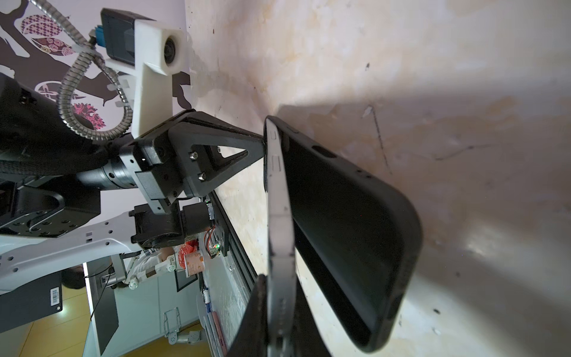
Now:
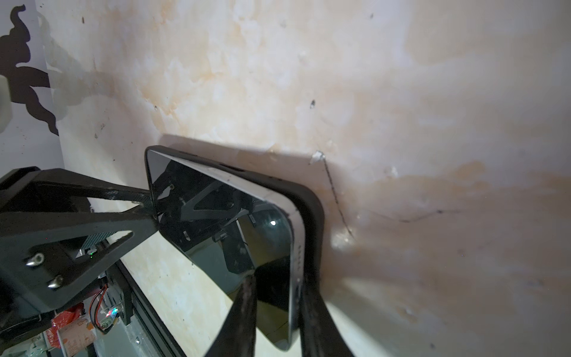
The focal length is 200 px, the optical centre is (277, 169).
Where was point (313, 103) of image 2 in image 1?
[368, 65]
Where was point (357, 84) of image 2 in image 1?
[404, 43]
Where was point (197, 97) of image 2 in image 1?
[283, 75]
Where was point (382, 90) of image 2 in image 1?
[425, 45]
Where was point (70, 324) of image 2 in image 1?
[191, 253]
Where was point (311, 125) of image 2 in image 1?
[365, 84]
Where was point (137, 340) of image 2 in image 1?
[230, 268]
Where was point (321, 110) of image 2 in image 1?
[374, 70]
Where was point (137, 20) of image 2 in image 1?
[247, 24]
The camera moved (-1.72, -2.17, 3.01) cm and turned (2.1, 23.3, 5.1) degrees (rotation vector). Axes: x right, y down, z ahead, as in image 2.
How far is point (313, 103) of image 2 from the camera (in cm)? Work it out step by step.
In image 1: (368, 65)
Lens distortion: small, but non-square pixels can throw off triangulation
Depth by eye ≈ 8.3 cm
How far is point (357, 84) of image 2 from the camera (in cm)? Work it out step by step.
In image 1: (404, 43)
Lens distortion: small, but non-square pixels can throw off triangulation
Depth by eye ≈ 7.2 cm
